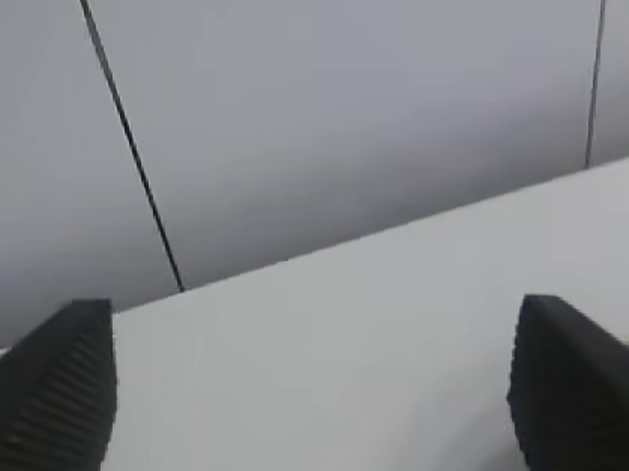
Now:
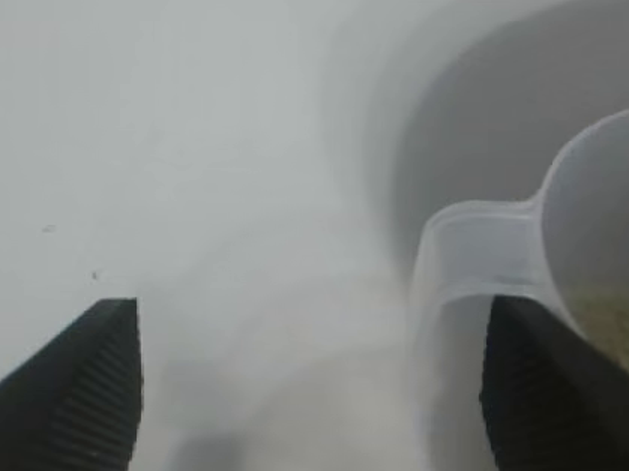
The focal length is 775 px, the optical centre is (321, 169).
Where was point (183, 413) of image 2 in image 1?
out of view
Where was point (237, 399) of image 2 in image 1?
out of view
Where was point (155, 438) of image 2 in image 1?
out of view
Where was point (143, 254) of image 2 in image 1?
out of view
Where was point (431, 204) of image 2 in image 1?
out of view
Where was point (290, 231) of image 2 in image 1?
out of view
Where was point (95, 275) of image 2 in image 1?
out of view
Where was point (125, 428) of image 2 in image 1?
on the gripper
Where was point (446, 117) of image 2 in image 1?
out of view
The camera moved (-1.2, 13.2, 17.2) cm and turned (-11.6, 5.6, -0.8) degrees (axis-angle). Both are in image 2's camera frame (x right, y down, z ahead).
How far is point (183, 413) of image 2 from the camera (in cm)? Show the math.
Same point in image 1: out of view, so can't triangulate
Depth ≈ 19.5 cm
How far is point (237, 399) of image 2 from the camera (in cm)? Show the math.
Same point in image 1: out of view, so can't triangulate
Depth ≈ 19.7 cm
